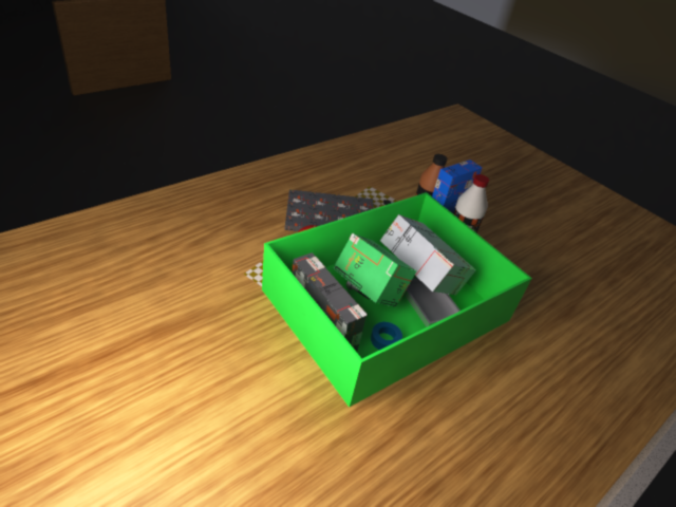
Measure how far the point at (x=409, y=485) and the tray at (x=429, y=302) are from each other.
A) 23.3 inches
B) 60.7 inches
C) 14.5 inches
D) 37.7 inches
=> C
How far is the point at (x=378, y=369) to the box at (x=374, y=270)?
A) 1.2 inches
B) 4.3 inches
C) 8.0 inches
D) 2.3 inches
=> C
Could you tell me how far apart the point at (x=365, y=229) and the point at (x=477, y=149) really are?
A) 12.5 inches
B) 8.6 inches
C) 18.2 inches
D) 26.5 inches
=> D
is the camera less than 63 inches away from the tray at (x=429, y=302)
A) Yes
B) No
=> A
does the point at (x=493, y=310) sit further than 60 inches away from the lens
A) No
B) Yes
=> A
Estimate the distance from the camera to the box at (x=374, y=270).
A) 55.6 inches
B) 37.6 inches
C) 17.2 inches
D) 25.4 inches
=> B
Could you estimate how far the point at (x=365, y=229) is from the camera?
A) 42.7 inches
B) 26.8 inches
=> A
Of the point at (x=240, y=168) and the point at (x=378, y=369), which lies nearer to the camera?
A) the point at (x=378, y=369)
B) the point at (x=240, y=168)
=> A
